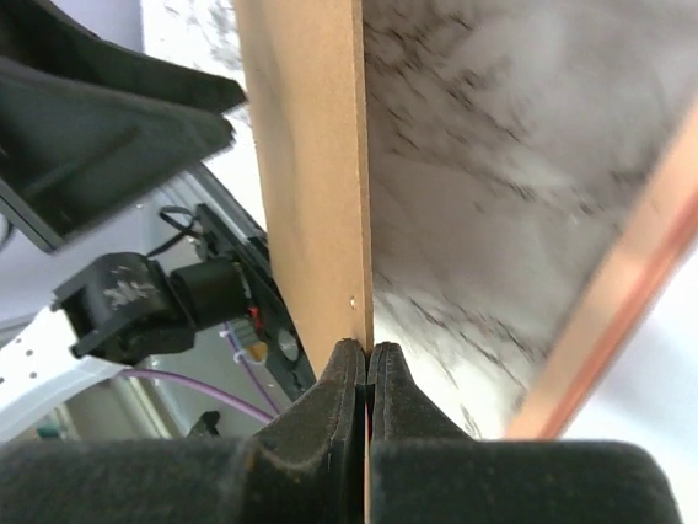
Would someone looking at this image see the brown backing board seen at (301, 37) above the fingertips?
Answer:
Yes.
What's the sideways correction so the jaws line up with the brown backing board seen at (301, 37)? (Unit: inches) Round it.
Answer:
Left: 1 in.
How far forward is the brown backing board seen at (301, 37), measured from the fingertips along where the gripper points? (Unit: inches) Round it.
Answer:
Approximately 3 in.
